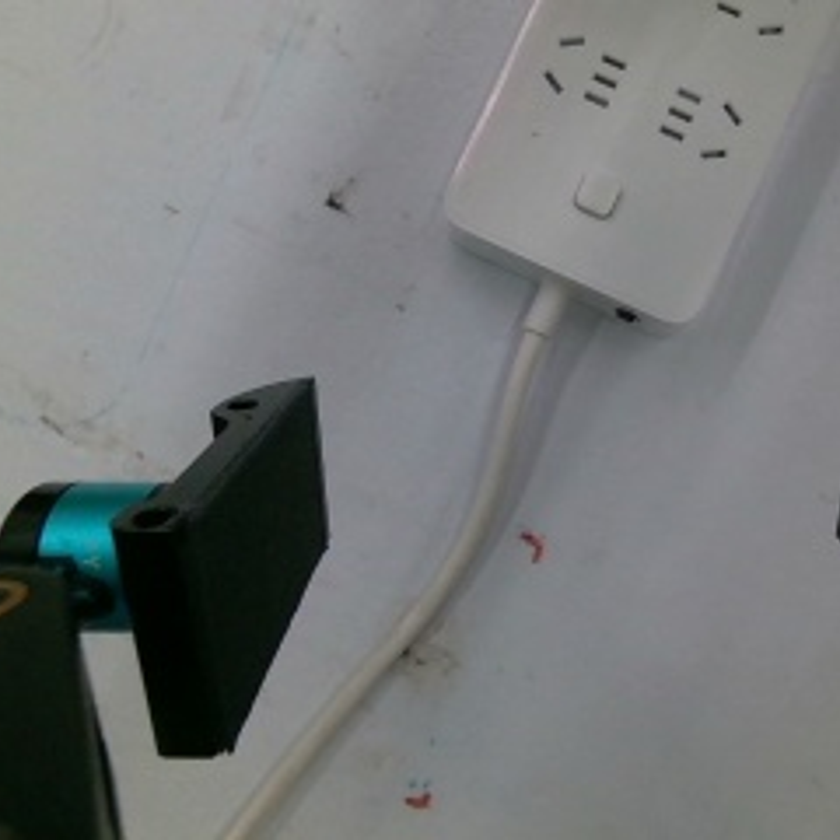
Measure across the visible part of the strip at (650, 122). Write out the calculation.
Actual span ≈ 8.6 cm
Endpoints: (508, 56), (762, 174)
Span in the image = √((762 − 508)² + (174 − 56)²) = 280 px
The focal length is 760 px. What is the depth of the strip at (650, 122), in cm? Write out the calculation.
Depth = focal length × actual span ÷ span in the image = 760 × 8.6 ÷ 280 = 23.3 cm
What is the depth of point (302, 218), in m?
0.263
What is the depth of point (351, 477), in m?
0.263
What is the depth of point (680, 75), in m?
0.232
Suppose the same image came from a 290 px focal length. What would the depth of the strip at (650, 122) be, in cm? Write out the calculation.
Depth = focal length × actual span ÷ span in the image = 290 × 8.6 ÷ 280 = 8.9 cm
